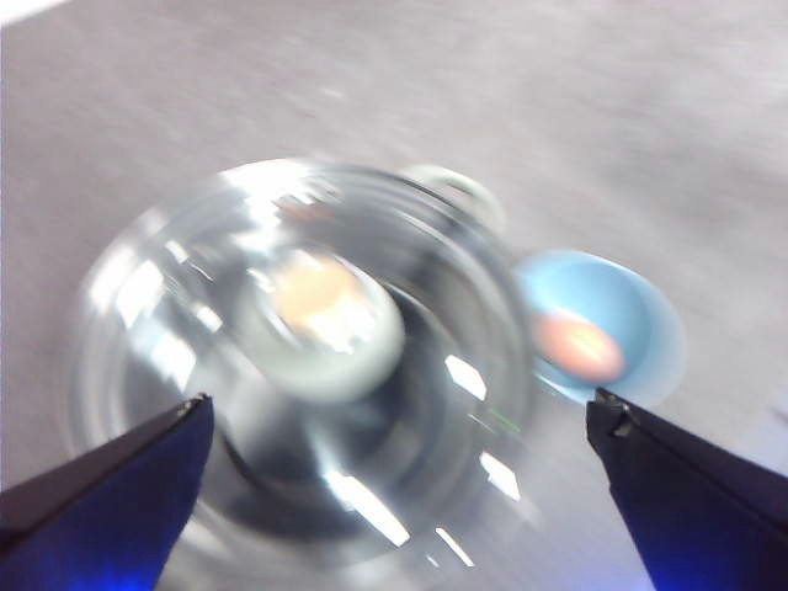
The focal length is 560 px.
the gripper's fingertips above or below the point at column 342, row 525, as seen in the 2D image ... above
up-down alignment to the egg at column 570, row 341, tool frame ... down by 104 mm
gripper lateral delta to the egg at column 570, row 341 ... right by 124 mm
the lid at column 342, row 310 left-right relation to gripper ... left
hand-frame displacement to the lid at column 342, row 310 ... left by 27 mm, then down by 21 mm, then forward by 114 mm
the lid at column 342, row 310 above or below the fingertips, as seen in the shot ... above
